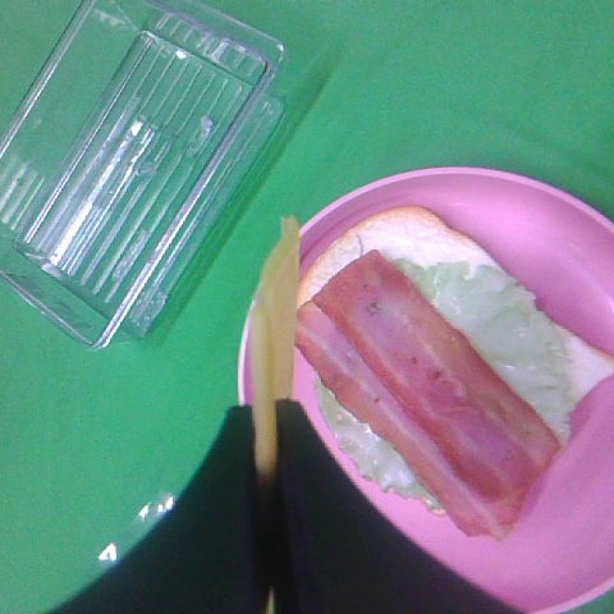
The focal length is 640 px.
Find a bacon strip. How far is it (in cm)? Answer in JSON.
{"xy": [479, 447], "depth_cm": 29.3}
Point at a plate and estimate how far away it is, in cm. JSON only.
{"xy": [592, 521], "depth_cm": 29.2}
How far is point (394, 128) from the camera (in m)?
0.363
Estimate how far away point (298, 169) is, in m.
0.377
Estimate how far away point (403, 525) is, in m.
0.321
